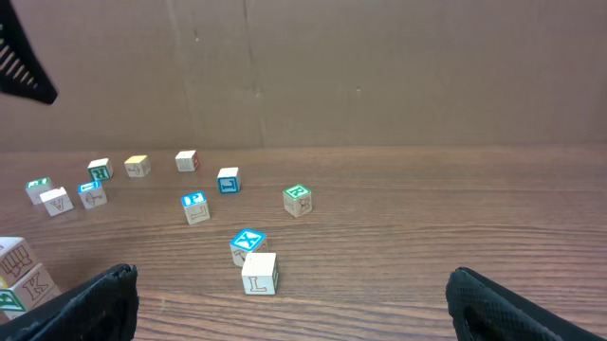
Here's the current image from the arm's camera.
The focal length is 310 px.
(1) how far left-right is the pale wooden cube at x=260, y=269 relative to the hand
(in cm) Number only. Count right as positive.
Solution: -4.0
(2) Along the tool's pointing axis, how far past the tip is the pale wooden cube at x=260, y=269? (in cm) Number only.
Solution: 15.9
